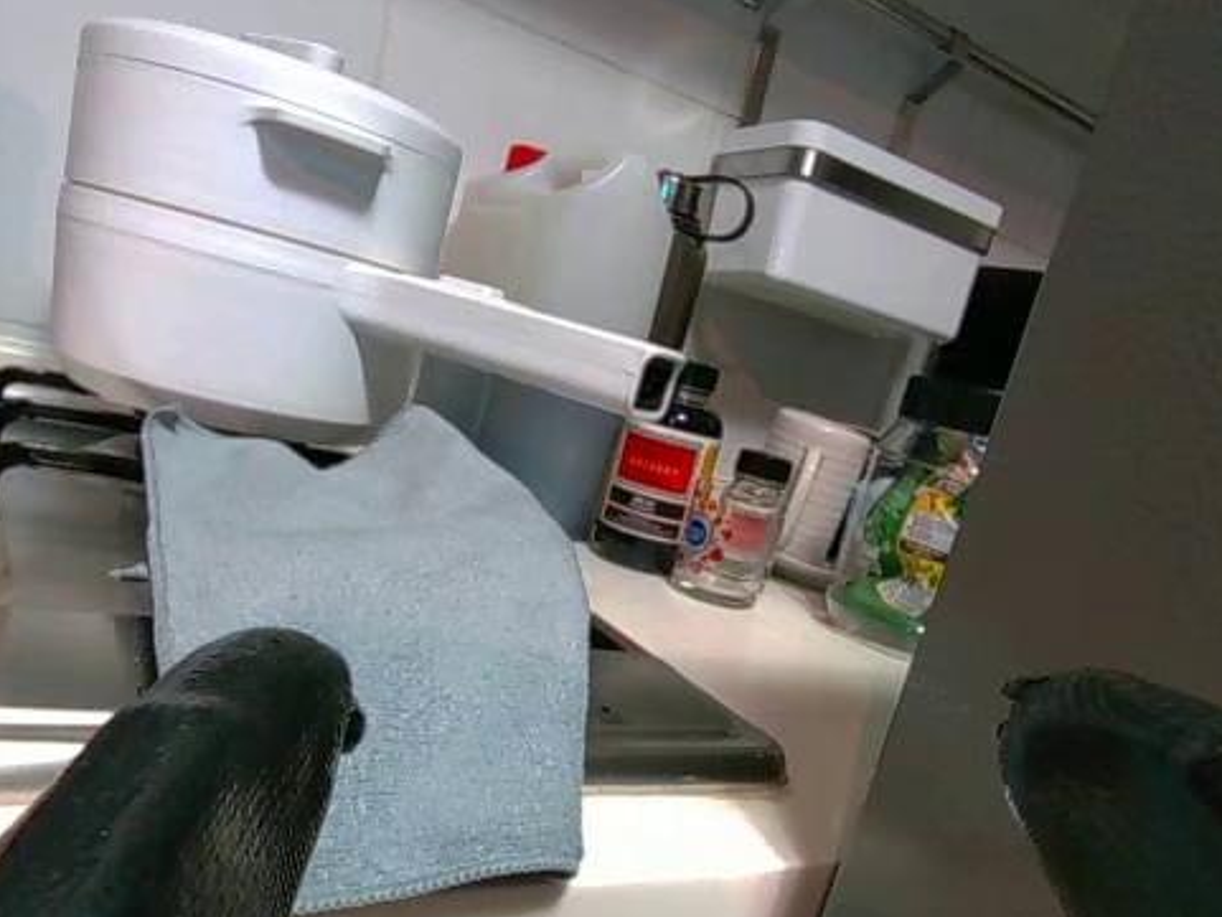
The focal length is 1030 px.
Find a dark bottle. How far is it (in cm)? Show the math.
Pixel: (661, 476)
Edge pixels: (618, 449), (712, 480)
Apparent size = √((712 − 618)² + (480 − 449)²) = 99 px
Real size ≈ 6.3 cm
Depth = focal length × real size / apparent size = 1030 × 6.3 / 99 = 65.5 cm
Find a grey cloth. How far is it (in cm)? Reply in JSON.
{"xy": [412, 557], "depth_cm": 32.3}
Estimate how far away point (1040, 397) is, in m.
0.23
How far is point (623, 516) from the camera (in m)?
0.66
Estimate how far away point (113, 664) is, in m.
0.28
